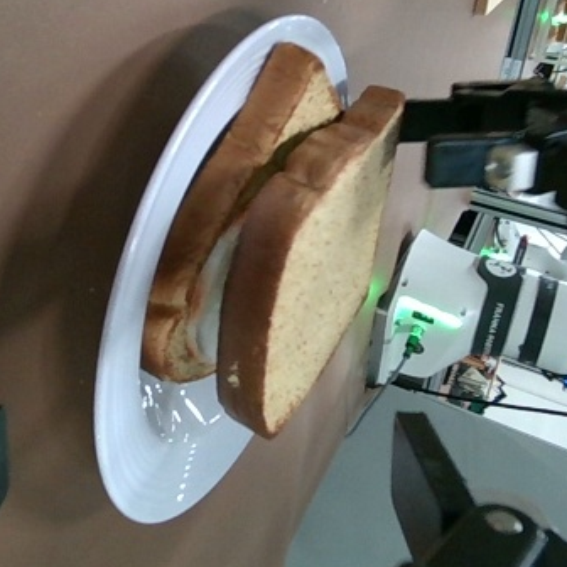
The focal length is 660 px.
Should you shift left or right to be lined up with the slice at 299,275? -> right
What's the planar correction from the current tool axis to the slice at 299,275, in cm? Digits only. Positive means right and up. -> 3, 3
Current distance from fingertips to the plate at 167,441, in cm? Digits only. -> 12
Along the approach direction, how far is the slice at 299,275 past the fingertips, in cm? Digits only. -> 7
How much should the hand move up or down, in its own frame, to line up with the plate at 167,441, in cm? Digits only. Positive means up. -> -5
